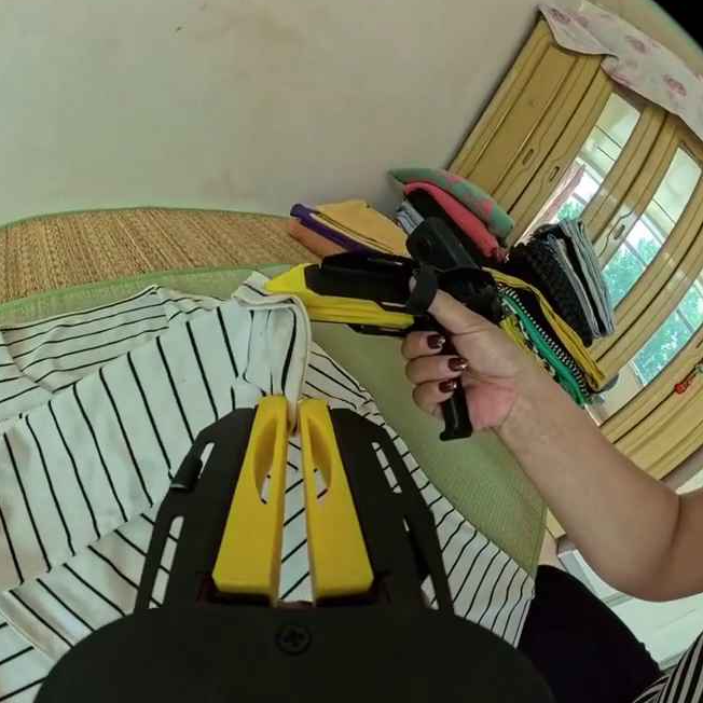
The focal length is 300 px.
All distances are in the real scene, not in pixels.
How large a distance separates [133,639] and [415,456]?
55.3 cm

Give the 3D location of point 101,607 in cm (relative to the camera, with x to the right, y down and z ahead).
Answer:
(-22.1, 22.7, 14.4)

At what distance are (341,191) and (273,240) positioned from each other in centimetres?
57.1

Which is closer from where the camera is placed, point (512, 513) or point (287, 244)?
point (512, 513)

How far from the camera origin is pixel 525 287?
900mm

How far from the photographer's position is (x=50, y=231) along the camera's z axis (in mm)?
477

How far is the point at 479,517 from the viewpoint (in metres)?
0.508

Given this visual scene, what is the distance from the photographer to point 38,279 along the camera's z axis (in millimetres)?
370

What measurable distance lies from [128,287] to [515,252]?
1.620 meters

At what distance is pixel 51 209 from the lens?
522 mm

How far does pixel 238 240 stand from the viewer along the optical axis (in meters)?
0.879

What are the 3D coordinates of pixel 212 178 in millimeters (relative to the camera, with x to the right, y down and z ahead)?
(-431, -607, 884)

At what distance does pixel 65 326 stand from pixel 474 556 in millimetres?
779

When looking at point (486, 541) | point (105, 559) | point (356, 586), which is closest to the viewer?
point (356, 586)

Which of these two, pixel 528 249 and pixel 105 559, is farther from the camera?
pixel 528 249

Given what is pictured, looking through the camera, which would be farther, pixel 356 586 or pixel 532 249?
pixel 532 249

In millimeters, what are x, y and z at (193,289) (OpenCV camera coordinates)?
(-322, -141, 579)

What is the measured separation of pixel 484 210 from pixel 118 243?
59.37 inches

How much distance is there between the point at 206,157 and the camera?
0.812m

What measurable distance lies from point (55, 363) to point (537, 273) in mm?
1709

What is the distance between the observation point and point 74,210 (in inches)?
22.90

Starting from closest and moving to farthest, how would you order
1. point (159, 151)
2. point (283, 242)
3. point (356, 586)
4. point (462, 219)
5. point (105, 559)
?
point (356, 586) < point (105, 559) < point (159, 151) < point (283, 242) < point (462, 219)

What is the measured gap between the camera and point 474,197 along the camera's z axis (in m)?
1.393
